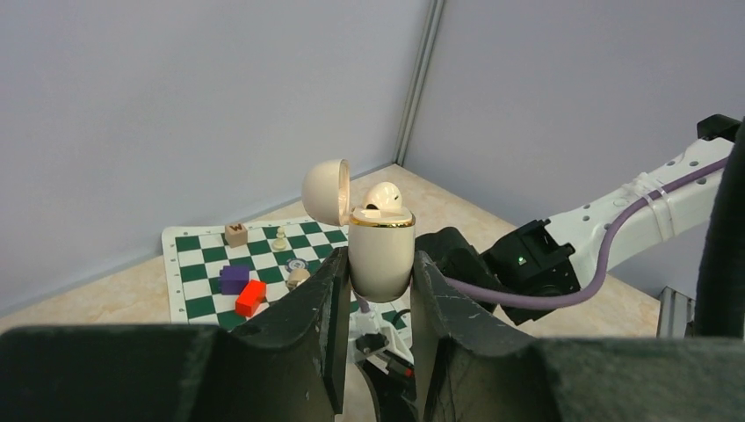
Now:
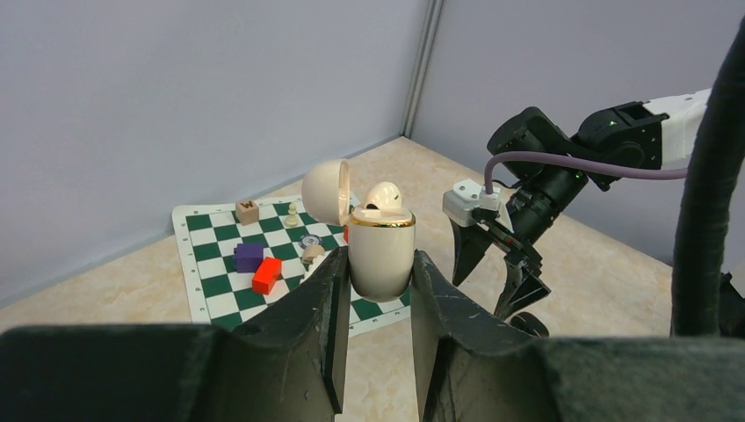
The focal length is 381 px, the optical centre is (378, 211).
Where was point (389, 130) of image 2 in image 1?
[382, 157]
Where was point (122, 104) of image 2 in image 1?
[118, 128]
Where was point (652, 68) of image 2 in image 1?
[632, 105]
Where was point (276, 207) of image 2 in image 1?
[265, 230]
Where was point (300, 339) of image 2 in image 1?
on the gripper
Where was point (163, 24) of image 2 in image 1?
[162, 54]
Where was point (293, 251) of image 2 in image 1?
[279, 274]
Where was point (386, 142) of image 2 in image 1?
[378, 170]
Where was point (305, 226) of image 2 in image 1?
[292, 250]
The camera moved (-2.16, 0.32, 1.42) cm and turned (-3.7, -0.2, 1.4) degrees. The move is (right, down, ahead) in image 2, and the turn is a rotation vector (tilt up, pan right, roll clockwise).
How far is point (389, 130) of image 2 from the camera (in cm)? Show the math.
Match in image 1: (382, 157)
Lens distortion: small
With the camera's turn undone = (382, 157) rotated by (3.7, 0.2, -1.4) degrees = (382, 132)
Disparity in x = 382 - 389 = -7 px, too small to triangulate
Estimated depth ≈ 107.0 cm
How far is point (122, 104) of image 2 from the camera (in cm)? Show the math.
Match in image 1: (118, 128)
Lens distortion: small
With the camera's turn undone = (118, 128) rotated by (3.7, 0.2, -1.4) degrees = (114, 109)
Disparity in x = 114 - 122 = -8 px, too small to triangulate
Estimated depth ≈ 48.9 cm
